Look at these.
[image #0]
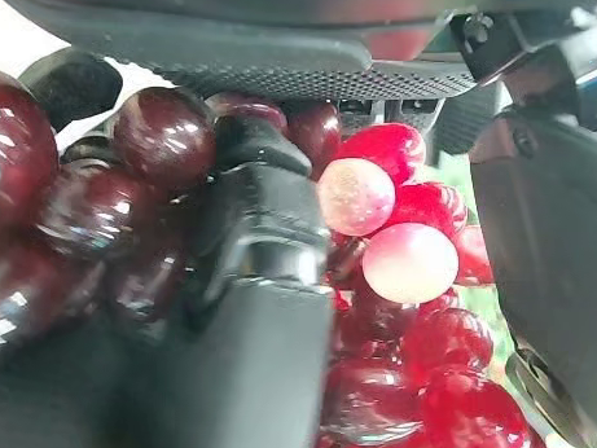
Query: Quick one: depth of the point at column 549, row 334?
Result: About 6.7 centimeters.
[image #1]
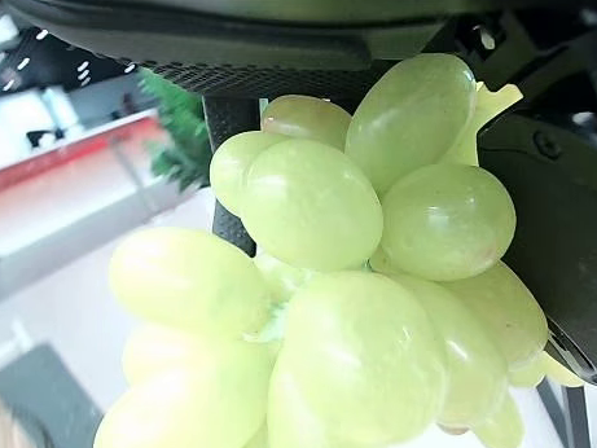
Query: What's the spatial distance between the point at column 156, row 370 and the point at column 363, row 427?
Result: About 3.9 centimeters.
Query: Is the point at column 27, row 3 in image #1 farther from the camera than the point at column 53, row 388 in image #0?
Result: No.
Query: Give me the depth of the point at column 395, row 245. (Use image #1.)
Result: About 7.5 centimeters.
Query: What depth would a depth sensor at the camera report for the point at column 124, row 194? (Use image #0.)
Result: About 6.6 centimeters.
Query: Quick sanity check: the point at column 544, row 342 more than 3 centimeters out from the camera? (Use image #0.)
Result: Yes.
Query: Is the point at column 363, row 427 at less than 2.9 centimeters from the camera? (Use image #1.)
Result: No.
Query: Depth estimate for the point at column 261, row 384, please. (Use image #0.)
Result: About 6.7 centimeters.
